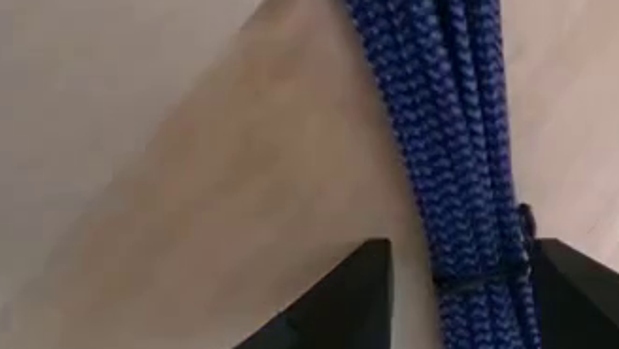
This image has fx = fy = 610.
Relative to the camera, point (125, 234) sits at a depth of 9.9 cm.
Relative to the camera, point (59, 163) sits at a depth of 9.3 cm.
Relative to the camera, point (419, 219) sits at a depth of 11.3 cm.
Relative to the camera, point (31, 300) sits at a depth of 9.7 cm.
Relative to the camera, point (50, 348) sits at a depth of 9.9 cm.
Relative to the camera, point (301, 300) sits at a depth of 8.1 cm.
